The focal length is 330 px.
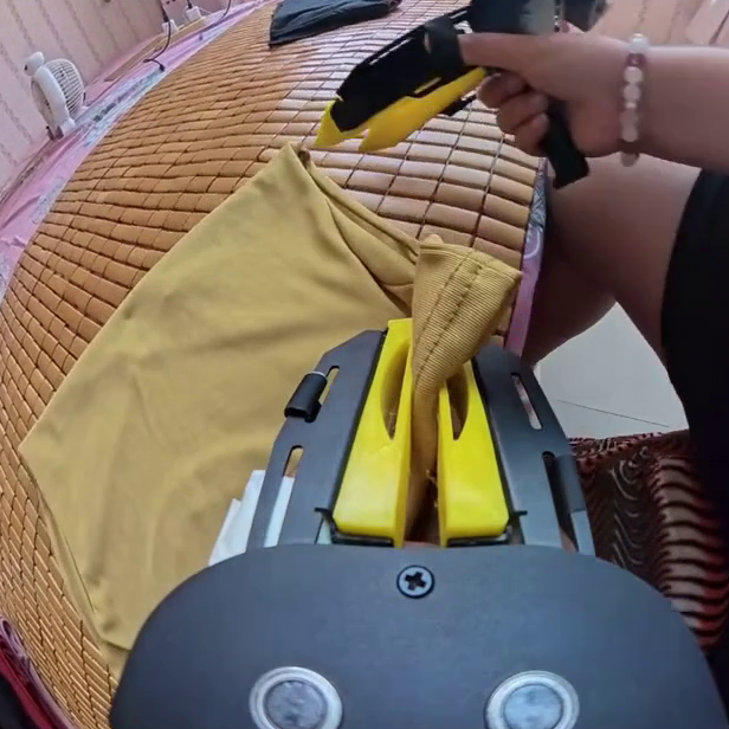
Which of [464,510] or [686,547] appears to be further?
[686,547]

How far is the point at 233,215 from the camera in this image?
21.2cm

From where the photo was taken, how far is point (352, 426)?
0.083 m

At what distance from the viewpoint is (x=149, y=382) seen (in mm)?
188

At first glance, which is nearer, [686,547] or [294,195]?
[686,547]

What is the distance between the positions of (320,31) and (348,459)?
0.735 meters

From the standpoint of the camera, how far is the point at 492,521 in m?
0.061

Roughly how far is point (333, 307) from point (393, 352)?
0.081 m

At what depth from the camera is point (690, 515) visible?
11.6cm

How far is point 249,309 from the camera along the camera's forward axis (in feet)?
0.611

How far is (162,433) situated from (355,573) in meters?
0.167

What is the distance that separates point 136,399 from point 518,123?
10.98 inches

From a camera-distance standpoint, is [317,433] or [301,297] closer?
[317,433]

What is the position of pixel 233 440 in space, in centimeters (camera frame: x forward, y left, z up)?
(16.5, 6.7, -3.9)

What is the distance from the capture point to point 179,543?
0.507ft

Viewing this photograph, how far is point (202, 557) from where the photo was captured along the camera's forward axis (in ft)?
0.496

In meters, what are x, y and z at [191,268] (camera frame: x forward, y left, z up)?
(0.207, 0.119, 0.060)

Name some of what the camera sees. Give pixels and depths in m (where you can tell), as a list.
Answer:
- yellow short sleeve (212, 344): 0.184 m
- bamboo mat (247, 108)
